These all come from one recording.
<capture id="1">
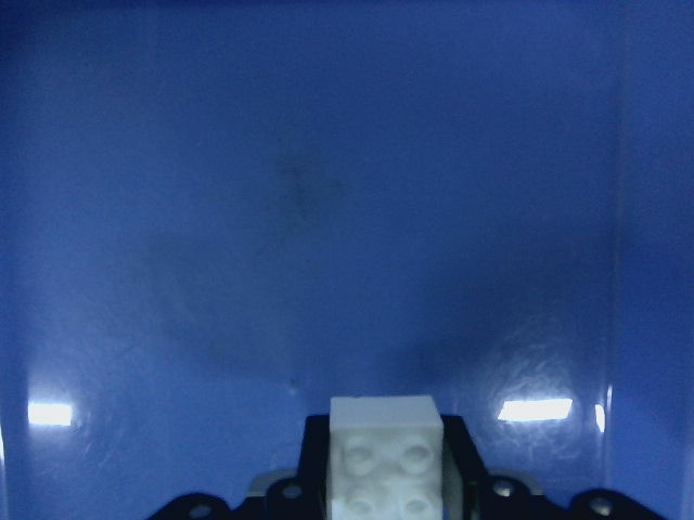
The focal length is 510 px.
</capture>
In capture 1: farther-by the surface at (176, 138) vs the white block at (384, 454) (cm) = 3.2
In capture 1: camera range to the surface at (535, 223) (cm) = 17.1
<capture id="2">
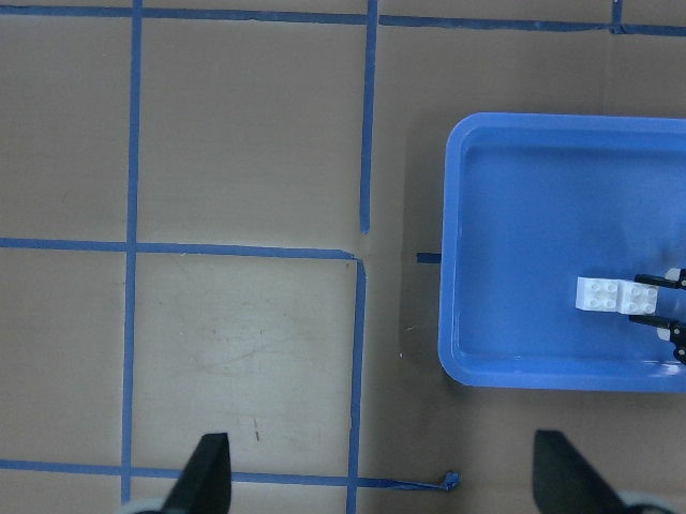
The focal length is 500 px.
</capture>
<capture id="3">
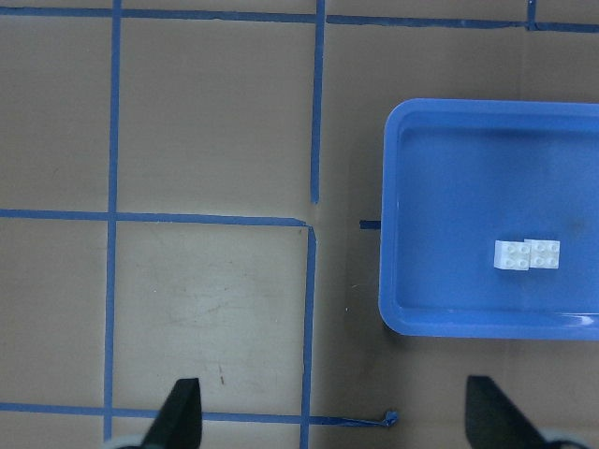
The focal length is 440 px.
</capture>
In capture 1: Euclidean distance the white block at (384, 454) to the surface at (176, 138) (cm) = 11.9
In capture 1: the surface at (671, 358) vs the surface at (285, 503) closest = surface at (285, 503)
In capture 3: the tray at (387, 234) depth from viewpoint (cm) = 47.7
